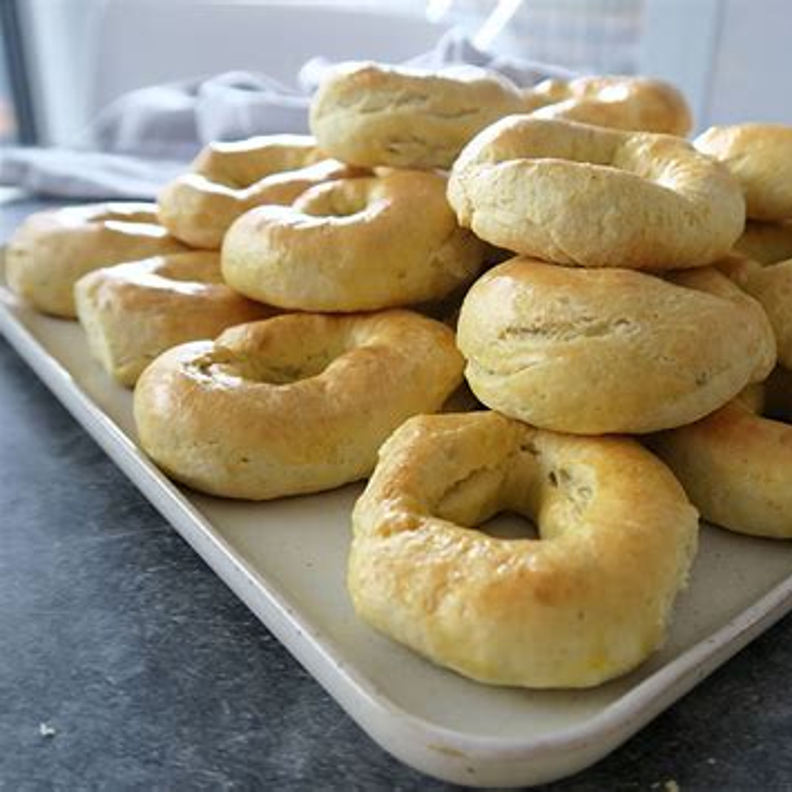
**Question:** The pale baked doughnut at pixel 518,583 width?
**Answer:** 9.6cm, roughly.

